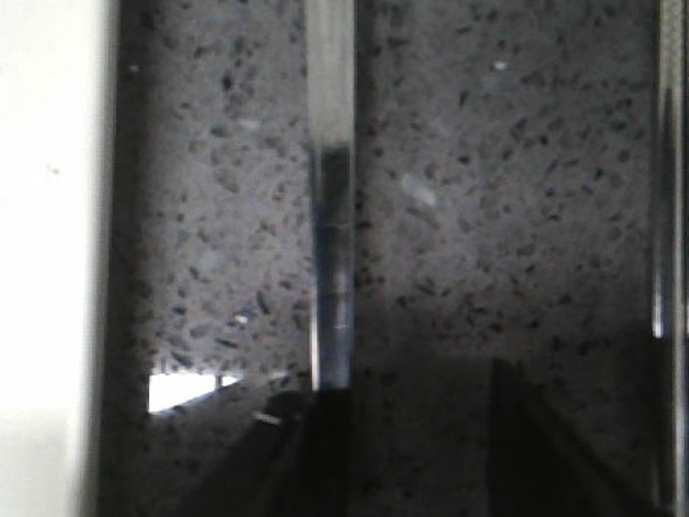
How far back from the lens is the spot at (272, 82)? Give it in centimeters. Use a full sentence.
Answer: Measured from the camera, the spot at (272, 82) is 12.6 centimeters away.
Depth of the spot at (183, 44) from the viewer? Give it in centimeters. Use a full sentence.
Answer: The spot at (183, 44) is at a depth of 12.6 centimeters.
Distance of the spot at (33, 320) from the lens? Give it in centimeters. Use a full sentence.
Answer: Along the camera's viewing axis, the spot at (33, 320) is 12.7 centimeters out.
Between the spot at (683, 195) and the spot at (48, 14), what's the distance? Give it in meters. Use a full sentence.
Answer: distance from the spot at (683, 195) to the spot at (48, 14) is roughly 0.109 meters
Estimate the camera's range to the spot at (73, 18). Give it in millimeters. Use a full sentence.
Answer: Relative to the camera, the spot at (73, 18) sits at a depth of 124 millimeters.
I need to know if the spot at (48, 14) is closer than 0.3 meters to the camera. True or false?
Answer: True.
